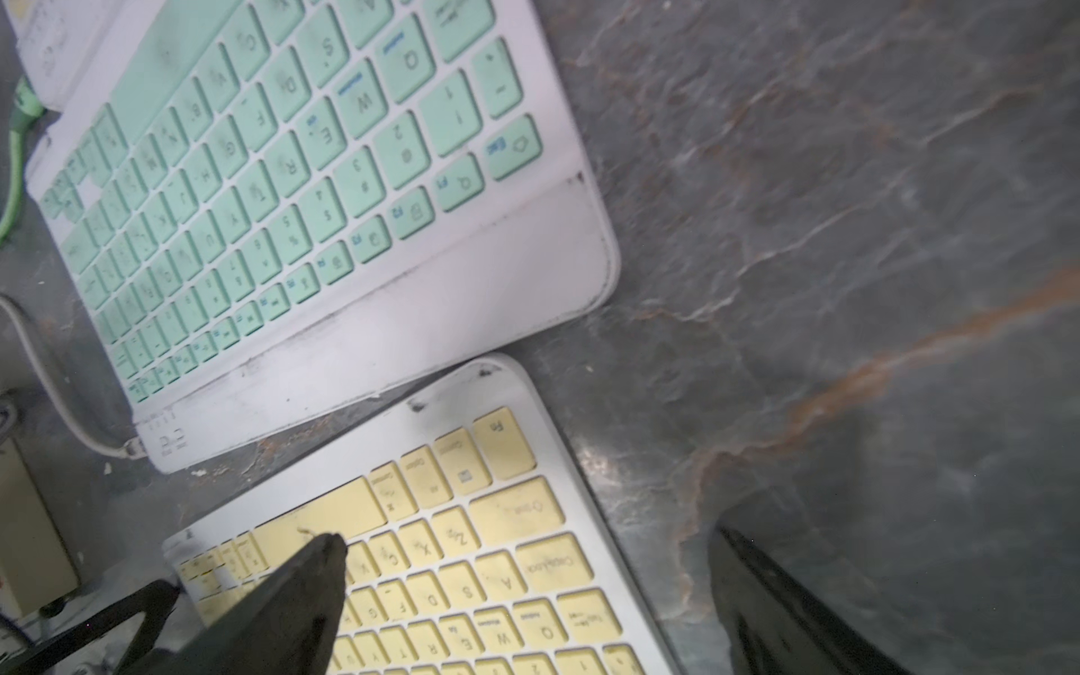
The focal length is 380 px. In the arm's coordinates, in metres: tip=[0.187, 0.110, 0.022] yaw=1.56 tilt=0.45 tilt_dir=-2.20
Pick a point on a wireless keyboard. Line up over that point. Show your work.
Wireless keyboard: at (489, 584)
Where the gripper would land: (549, 517)
Gap right in the picture ≈ -0.020 m
Gap up in the picture ≈ -0.028 m
Picture right, in the arm's axes = (cos(yaw), sin(yaw)) = (cos(1.56), sin(1.56)) = (0.011, 1.000)
Picture up, in the arm's axes = (-sin(yaw), cos(yaw)) = (-1.000, 0.011)
Move = gap right × picture right + gap up × picture up = -0.020 × (0.011, 1.000) + (-0.028) × (-1.000, 0.011) = (0.028, -0.020) m
New position = tip + move = (0.187, 0.110) + (0.028, -0.020) = (0.215, 0.090) m
Distance to move = √(0.028² + (-0.020)²) = 0.034 m
Lined up before moving (within 0.02 m)? 0.034 ≥ 0.02, so no
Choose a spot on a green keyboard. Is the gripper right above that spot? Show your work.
Green keyboard: at (290, 136)
Where the gripper would land: (549, 517)
Gap right in the picture ≈ -0.083 m
Gap up in the picture ≈ 0.100 m
Picture right, in the arm's axes = (cos(yaw), sin(yaw)) = (cos(1.56), sin(1.56)) = (0.011, 1.000)
Picture up, in the arm's axes = (-sin(yaw), cos(yaw)) = (-1.000, 0.011)
Move = gap right × picture right + gap up × picture up = -0.083 × (0.011, 1.000) + 0.100 × (-1.000, 0.011) = (-0.101, -0.082) m
New position = tip + move = (0.187, 0.110) + (-0.101, -0.082) = (0.086, 0.028) m
Distance to move = √((-0.101)² + (-0.082)²) = 0.130 m
Lined up (within 0.02 m)? 0.130 ≥ 0.02, so no
